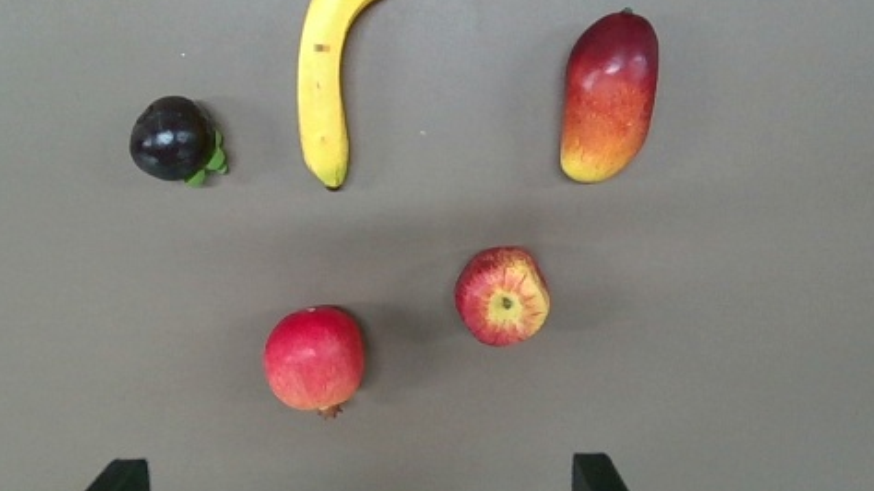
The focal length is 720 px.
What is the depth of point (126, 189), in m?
0.573
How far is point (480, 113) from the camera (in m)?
0.546
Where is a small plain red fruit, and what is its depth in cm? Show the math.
Pixel: (314, 359)
Edges: (314, 307), (314, 408)
Size in pixels = 408 − 307 = 101 px
Physical size ≈ 7.5 cm
Distance from the camera = focal length × physical size / size in pixels = 720 × 7.5 / 101 = 53.5 cm
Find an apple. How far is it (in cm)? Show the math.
Pixel: (502, 294)
Edges: (486, 250), (517, 342)
Size in pixels = √((517 − 486)² + (342 − 250)²) = 97 px
Physical size ≈ 7.1 cm
Distance from the camera = focal length × physical size / size in pixels = 720 × 7.1 / 97 = 52.7 cm
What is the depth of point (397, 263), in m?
0.573
